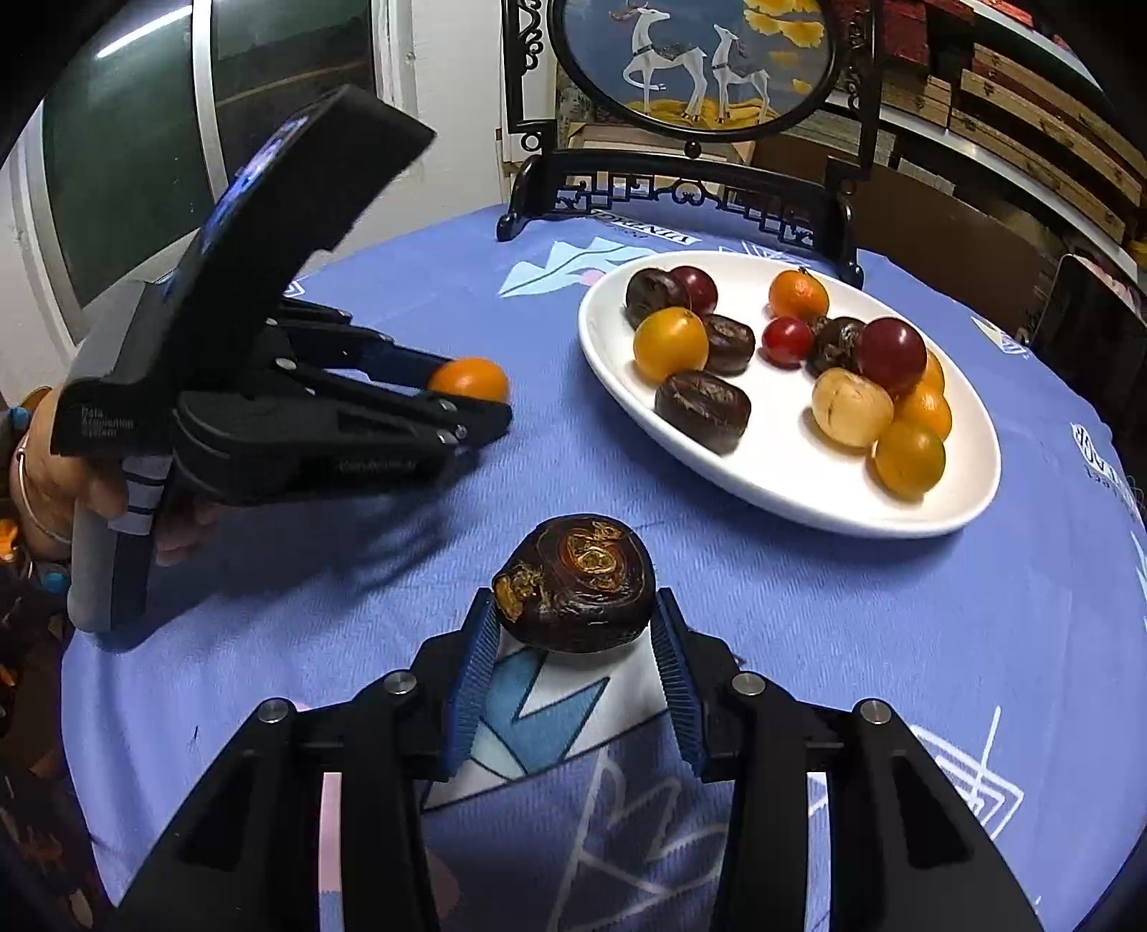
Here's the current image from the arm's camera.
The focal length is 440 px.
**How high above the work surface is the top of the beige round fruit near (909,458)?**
4.0 centimetres

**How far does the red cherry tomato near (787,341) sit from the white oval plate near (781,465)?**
8.7 centimetres

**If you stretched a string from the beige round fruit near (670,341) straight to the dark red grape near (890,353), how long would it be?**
11.0 centimetres

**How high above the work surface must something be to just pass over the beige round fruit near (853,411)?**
3.9 centimetres

